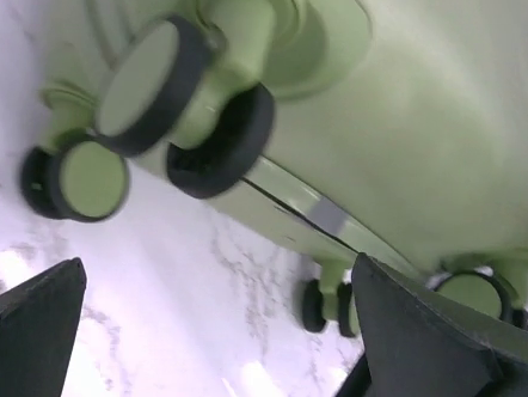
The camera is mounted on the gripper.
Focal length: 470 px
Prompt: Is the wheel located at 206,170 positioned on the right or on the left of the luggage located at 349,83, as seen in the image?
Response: left

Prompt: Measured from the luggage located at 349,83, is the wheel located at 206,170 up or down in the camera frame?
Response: down

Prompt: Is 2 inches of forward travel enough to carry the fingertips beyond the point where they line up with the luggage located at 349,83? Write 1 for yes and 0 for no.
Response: 0

